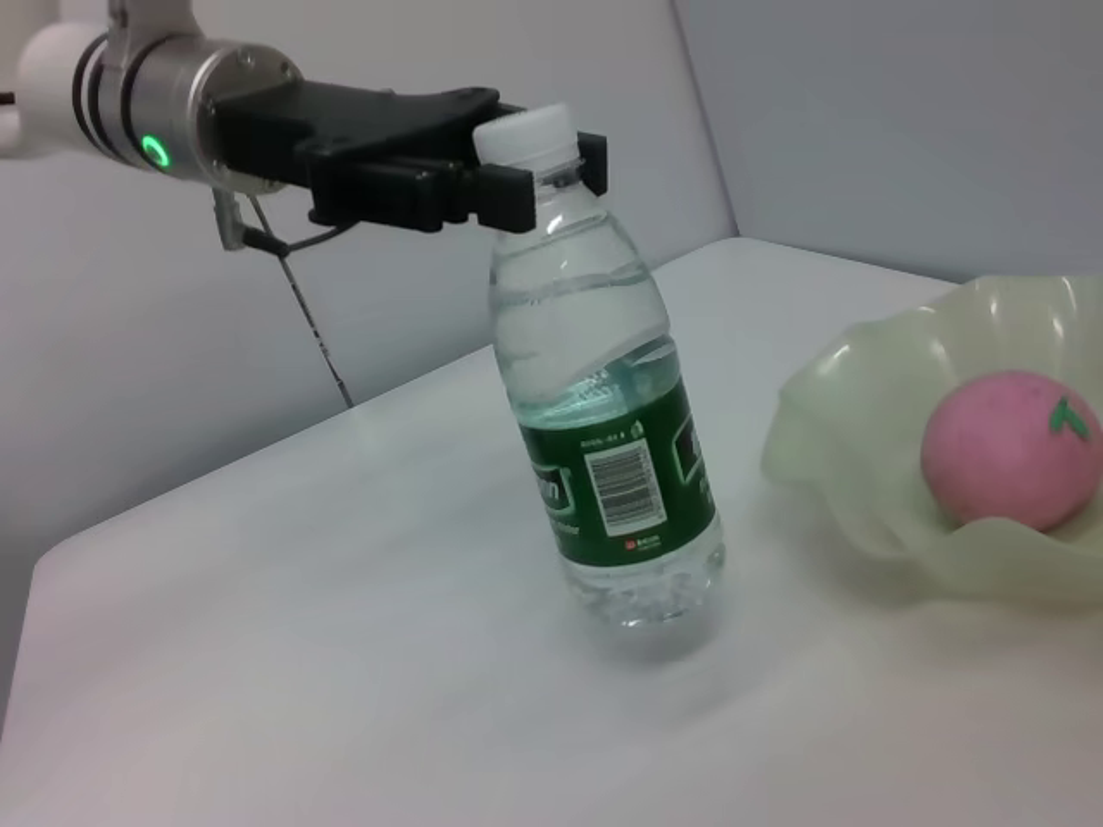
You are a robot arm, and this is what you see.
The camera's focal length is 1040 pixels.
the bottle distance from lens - 35cm
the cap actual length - 3cm
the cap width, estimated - 2cm
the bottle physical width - 6cm
